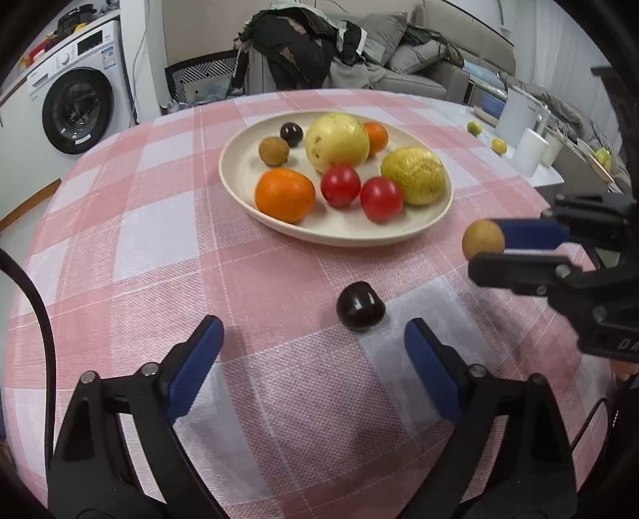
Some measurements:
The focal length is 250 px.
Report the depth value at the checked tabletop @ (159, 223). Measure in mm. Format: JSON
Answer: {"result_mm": 168}
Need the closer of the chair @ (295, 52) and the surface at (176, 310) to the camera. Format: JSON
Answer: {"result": "surface at (176, 310)"}
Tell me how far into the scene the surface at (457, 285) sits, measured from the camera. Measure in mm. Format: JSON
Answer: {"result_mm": 147}
